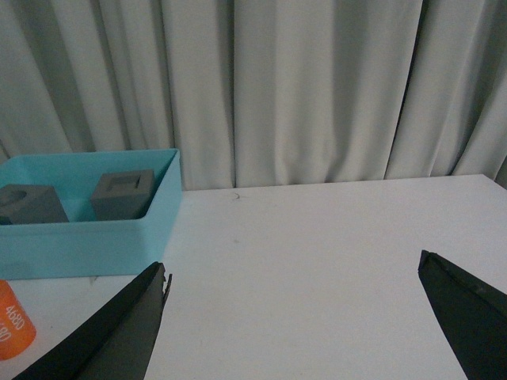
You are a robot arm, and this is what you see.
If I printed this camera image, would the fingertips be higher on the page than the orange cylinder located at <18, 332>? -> Yes.
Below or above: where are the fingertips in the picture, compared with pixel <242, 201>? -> The fingertips appear below pixel <242, 201> in the picture.
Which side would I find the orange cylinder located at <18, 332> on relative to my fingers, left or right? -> The lateral correction needed for the orange cylinder located at <18, 332> is to the left.
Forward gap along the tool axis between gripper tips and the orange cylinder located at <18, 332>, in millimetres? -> To be level with the orange cylinder located at <18, 332>, the gripper must still advance 150 mm.
